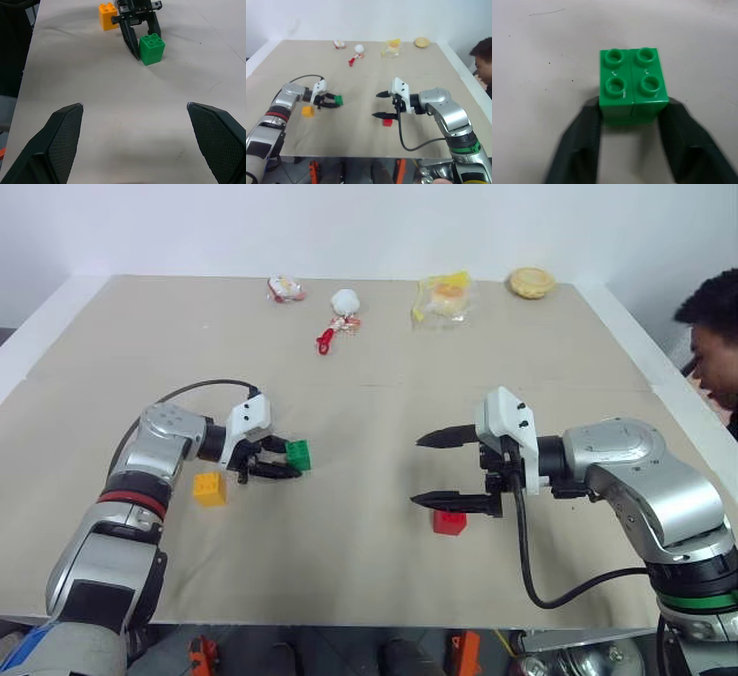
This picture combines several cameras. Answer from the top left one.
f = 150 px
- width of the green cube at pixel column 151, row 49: 4.1 cm
